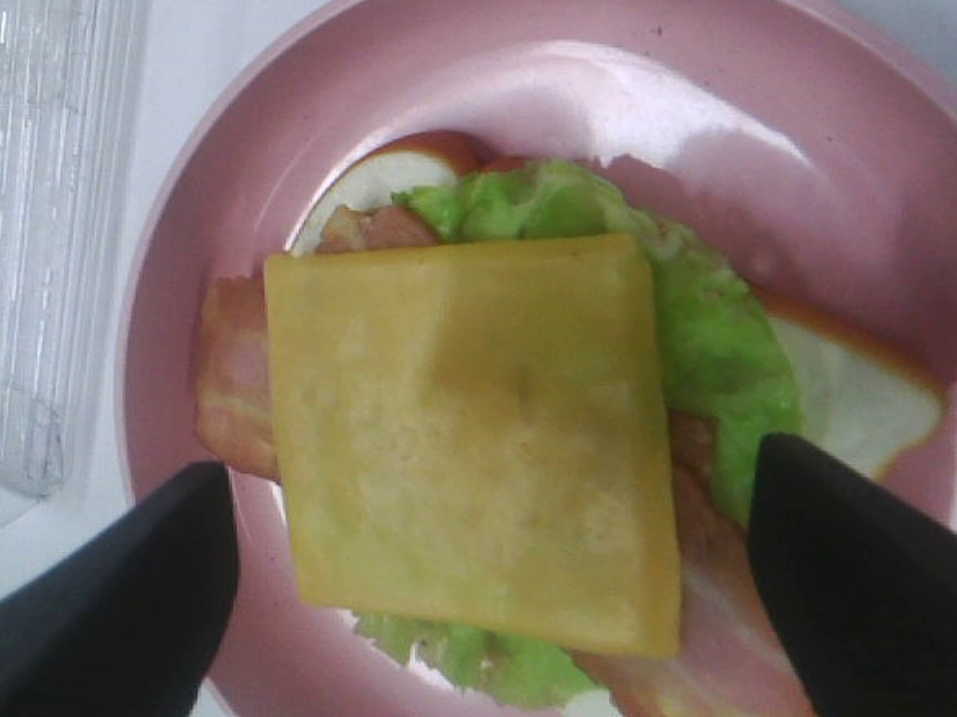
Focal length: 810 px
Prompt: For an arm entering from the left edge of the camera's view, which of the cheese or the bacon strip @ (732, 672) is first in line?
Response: the cheese

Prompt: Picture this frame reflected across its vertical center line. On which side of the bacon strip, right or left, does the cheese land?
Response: right

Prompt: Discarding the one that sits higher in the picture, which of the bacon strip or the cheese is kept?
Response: the bacon strip

